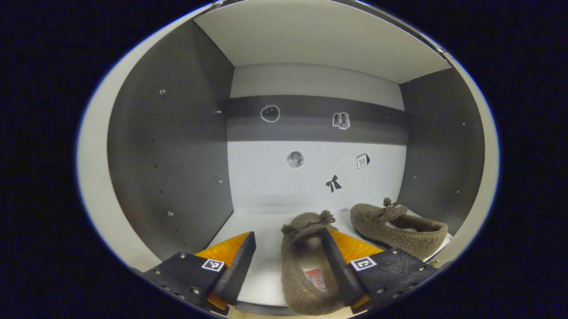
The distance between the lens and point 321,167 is three hundred twenty-six millimetres.
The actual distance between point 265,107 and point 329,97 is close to one hundred fifty-four millimetres.
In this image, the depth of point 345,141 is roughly three hundred eighteen millimetres.
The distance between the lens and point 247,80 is two hundred seventy-seven millimetres.
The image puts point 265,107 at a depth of two hundred ninety millimetres.
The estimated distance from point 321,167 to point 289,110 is one hundred sixty-seven millimetres.
